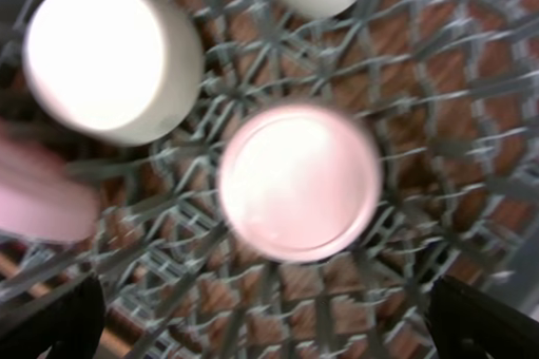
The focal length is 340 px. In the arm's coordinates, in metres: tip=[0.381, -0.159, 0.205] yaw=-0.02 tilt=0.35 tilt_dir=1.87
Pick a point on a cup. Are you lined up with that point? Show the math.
Cup: pixel (113, 52)
Going straight down, the gripper lands at: (288, 206)
Gap right in the picture ≈ -0.111 m
Gap up in the picture ≈ 0.095 m
Picture right, in the arm's axes = (cos(yaw), sin(yaw)) = (cos(-0.02), sin(-0.02)) = (1.000, -0.020)
Picture up, in the arm's axes = (-sin(yaw), cos(yaw)) = (0.020, 1.000)
Move = gap right · picture right + gap up · picture up = -0.111 · (1.000, -0.020) + 0.095 · (0.020, 1.000) = (-0.109, 0.097) m
New position = tip + move = (0.381, -0.159) + (-0.109, 0.097) = (0.272, -0.062) m
Length of the move = √((-0.109)² + 0.097²) = 0.146 m
Lined up (within 0.02 m)? 0.146 ≥ 0.02, so no
